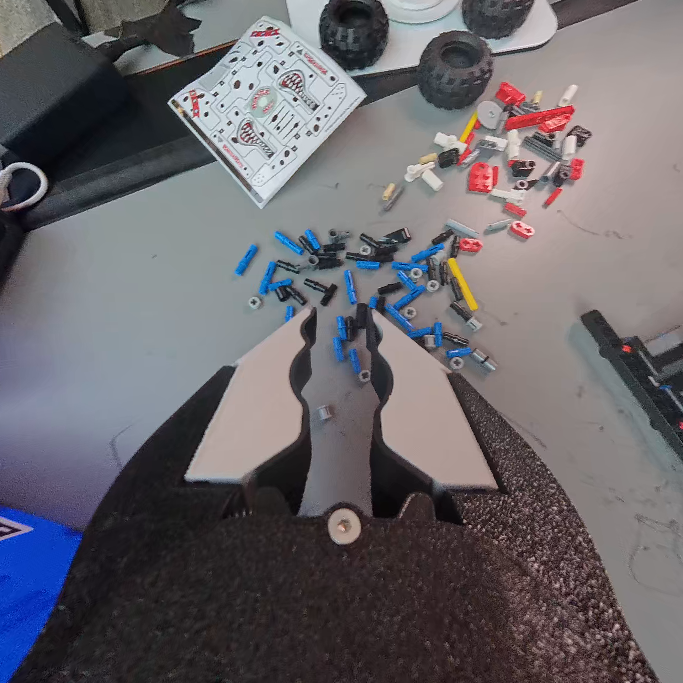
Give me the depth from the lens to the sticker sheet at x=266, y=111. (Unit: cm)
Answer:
21.2
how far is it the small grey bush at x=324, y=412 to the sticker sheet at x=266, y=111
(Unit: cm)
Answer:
22.1
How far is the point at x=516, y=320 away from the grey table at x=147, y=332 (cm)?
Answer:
24.7
